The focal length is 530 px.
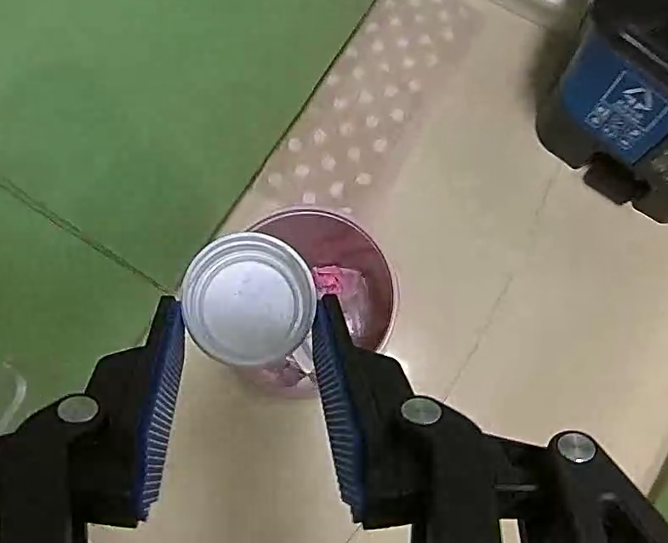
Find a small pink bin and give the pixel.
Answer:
[375,277]

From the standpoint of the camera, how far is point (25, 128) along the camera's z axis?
1.025 ft

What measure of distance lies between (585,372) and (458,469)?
2.880ft

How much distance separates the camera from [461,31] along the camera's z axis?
3.168 feet

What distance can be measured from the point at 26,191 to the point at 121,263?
0.24 meters

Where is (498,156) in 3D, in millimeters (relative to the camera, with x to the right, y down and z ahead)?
(304, -198, 908)

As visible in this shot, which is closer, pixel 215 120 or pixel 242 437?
pixel 215 120

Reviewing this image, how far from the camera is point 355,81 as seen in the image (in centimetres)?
93.5

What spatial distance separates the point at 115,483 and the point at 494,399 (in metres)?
0.83

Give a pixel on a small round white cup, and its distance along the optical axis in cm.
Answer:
(249, 310), 12.2 cm

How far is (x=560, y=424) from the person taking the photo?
31.78 inches

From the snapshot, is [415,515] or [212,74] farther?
[212,74]

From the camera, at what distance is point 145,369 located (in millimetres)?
89

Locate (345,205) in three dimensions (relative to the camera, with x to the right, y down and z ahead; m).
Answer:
(0.021, -0.111, 0.885)

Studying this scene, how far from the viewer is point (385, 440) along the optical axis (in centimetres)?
8.0

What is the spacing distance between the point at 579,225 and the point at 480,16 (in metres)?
0.47

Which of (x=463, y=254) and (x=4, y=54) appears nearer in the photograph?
(x=4, y=54)

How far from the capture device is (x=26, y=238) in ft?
1.26

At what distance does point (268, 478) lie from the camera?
0.79 meters
